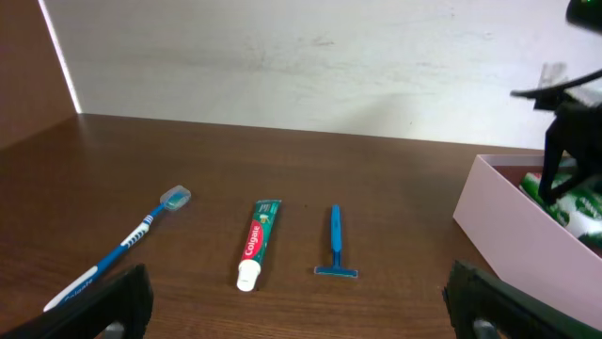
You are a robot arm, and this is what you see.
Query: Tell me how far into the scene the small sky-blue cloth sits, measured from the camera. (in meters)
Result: Small sky-blue cloth not found.
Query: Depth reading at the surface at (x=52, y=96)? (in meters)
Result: 0.593 m.
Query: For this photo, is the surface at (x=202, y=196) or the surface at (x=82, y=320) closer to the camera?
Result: The surface at (x=82, y=320).
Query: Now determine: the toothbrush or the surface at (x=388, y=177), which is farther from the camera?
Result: The surface at (x=388, y=177).
